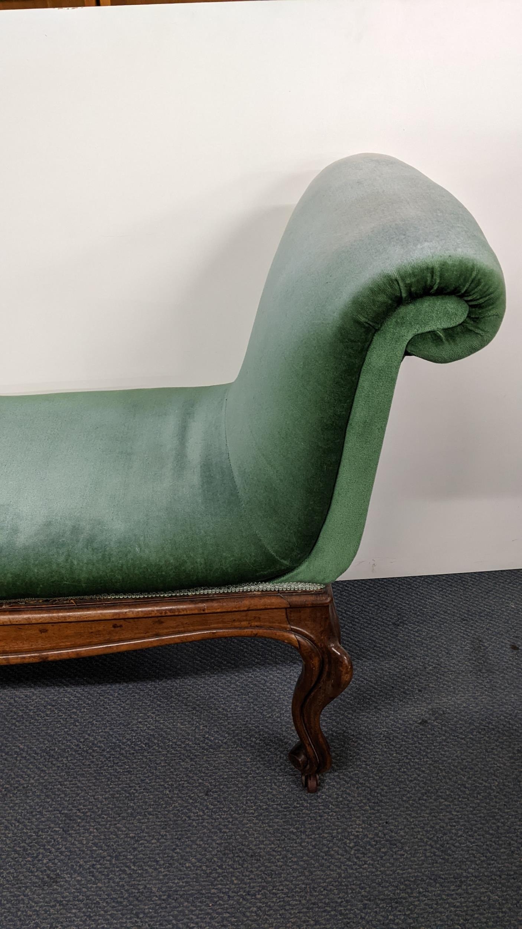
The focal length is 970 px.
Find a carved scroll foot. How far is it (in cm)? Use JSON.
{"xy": [316, 686], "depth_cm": 141.9}
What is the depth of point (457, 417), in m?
1.825
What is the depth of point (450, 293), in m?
1.112
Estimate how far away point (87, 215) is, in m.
1.640
